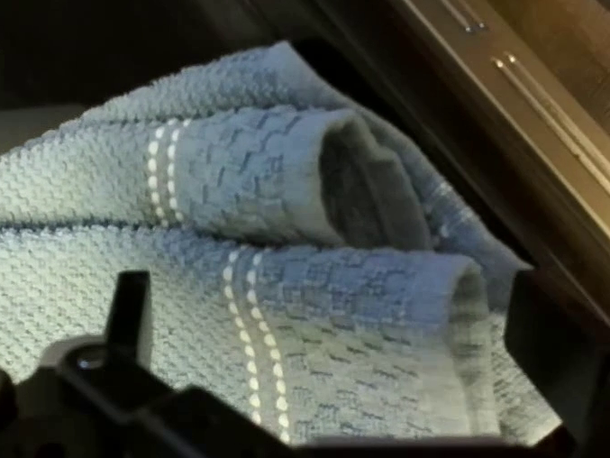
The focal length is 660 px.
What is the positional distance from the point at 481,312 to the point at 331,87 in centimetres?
7.4

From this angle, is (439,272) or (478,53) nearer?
(439,272)

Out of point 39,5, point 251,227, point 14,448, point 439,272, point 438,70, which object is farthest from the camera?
point 39,5

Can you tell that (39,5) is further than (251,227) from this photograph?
Yes

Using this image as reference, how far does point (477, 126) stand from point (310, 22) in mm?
60

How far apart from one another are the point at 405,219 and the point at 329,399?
56mm

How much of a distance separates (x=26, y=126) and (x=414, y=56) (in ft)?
0.563

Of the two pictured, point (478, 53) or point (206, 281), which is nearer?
point (206, 281)

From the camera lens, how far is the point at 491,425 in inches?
7.13

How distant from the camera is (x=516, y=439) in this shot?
18.2 centimetres

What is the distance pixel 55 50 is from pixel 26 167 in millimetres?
57

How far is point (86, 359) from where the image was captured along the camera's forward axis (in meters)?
0.111

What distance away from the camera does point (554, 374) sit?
0.490 ft

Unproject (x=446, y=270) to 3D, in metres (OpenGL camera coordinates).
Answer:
(0.034, -0.010, -0.167)

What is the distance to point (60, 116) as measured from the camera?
0.874 ft

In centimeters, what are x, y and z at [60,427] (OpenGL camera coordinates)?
(-4.1, -3.4, -10.7)

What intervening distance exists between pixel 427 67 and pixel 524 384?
9.9 cm

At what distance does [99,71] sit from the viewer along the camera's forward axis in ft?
0.802

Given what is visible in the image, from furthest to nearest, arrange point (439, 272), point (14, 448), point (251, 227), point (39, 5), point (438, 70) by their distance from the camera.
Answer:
point (39, 5) → point (438, 70) → point (251, 227) → point (439, 272) → point (14, 448)

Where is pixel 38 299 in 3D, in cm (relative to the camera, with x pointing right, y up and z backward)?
(-9.4, -2.5, -22.3)

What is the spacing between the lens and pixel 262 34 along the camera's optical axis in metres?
0.200

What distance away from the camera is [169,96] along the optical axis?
0.205m

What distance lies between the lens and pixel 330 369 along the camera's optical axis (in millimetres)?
187
